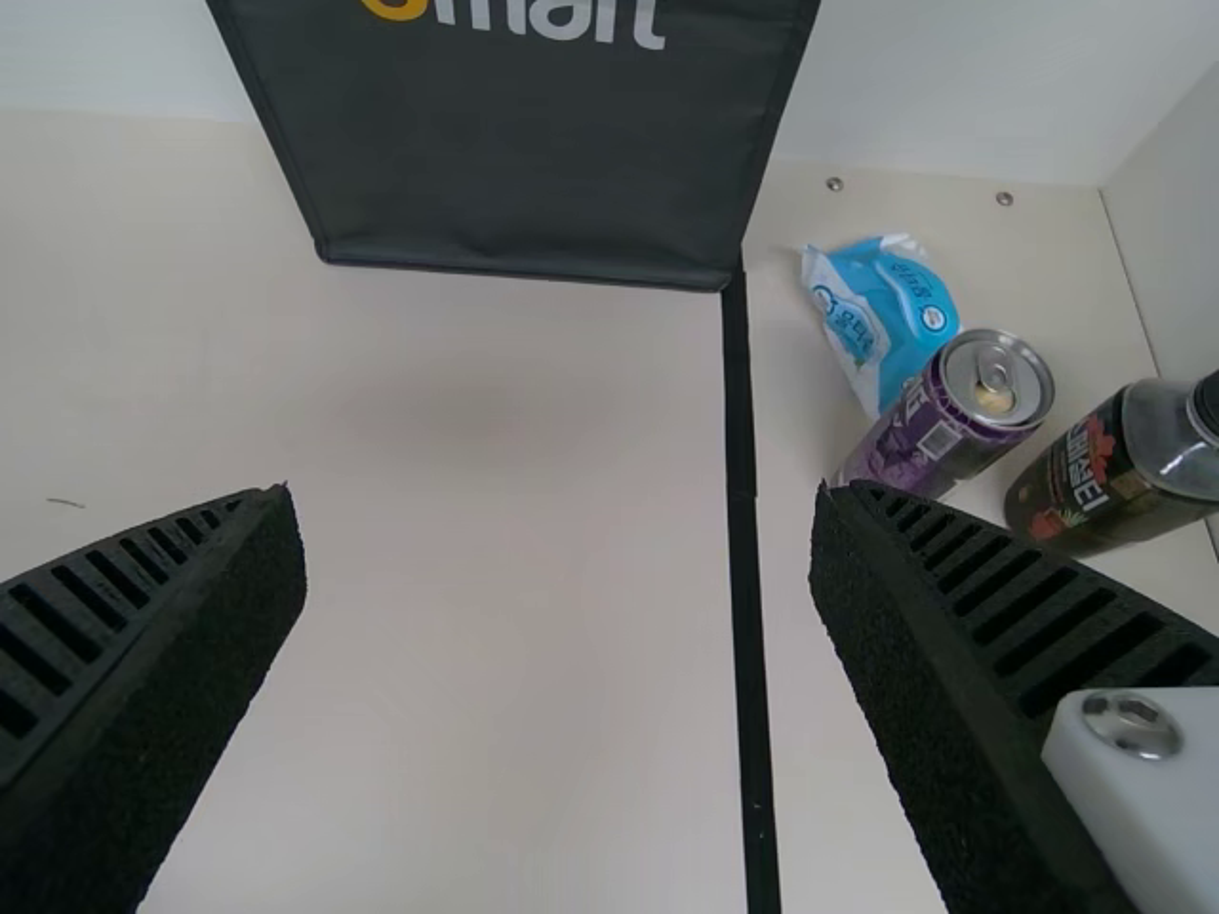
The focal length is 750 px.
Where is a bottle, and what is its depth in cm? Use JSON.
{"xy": [1147, 454], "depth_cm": 36.4}
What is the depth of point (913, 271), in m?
0.480
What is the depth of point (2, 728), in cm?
6.6
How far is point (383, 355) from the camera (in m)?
0.491
